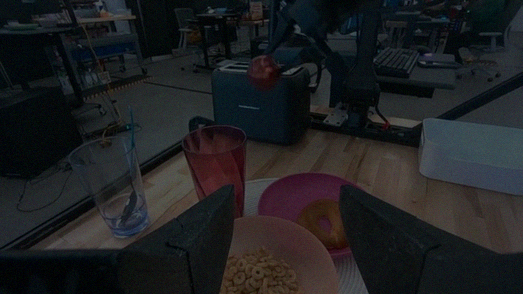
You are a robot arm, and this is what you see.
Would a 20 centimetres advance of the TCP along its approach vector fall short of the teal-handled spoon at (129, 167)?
yes
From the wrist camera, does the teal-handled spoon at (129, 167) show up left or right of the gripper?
left
